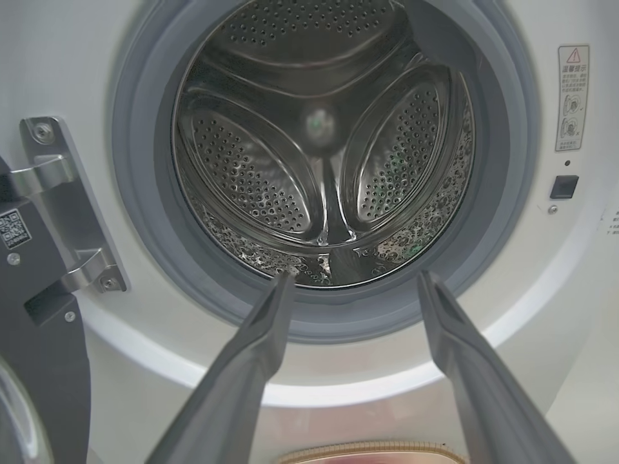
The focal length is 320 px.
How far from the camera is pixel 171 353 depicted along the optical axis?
296 mm

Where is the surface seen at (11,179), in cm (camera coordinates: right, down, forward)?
(-15.7, -2.8, 17.8)

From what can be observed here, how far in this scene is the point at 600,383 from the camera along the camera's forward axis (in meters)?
0.510

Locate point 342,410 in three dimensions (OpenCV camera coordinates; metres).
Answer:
(0.035, 0.184, 0.322)

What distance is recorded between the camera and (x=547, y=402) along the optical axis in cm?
34.6

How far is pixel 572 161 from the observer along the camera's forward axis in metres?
0.213

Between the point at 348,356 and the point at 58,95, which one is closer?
the point at 58,95

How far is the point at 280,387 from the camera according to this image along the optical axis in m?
0.320

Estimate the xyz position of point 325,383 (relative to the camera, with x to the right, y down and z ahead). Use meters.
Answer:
(0.018, 0.156, 0.323)

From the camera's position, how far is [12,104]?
0.192 metres

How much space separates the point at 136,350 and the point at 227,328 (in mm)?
74

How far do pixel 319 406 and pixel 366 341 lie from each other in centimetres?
8.3

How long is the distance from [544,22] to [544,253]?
0.185 metres

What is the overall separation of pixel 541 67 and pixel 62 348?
1.153 feet

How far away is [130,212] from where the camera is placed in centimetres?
23.1

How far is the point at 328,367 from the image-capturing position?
315mm

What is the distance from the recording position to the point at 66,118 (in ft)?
0.659

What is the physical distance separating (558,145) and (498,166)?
0.045 meters

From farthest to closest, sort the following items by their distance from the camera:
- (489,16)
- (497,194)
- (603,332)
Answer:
(603,332)
(497,194)
(489,16)

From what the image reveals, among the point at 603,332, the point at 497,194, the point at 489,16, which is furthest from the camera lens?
the point at 603,332

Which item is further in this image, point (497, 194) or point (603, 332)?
point (603, 332)

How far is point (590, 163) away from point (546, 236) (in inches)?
2.71

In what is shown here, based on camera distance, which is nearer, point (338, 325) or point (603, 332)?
point (338, 325)
